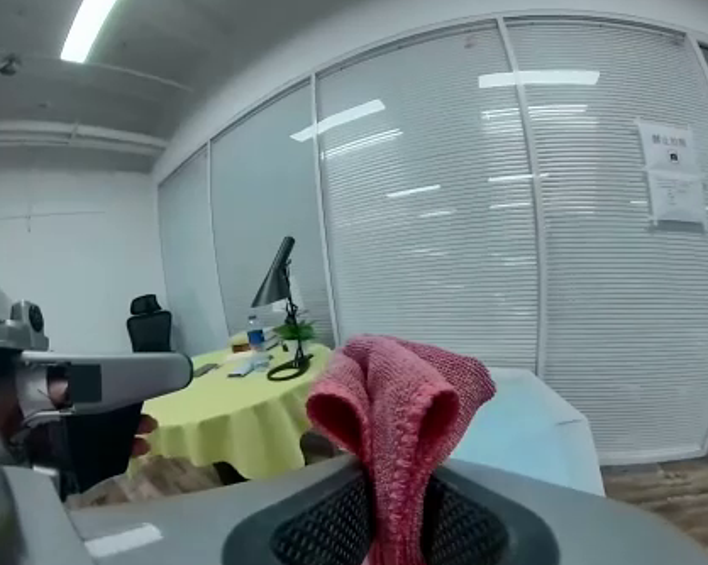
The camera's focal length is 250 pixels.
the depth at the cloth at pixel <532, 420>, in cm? 66.2 centimeters.
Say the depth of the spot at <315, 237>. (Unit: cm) 161.3 centimeters.
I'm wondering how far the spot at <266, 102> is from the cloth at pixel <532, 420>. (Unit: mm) 2533 millimeters.
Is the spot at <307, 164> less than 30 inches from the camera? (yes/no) No.
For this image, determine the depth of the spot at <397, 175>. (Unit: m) 1.344 meters.
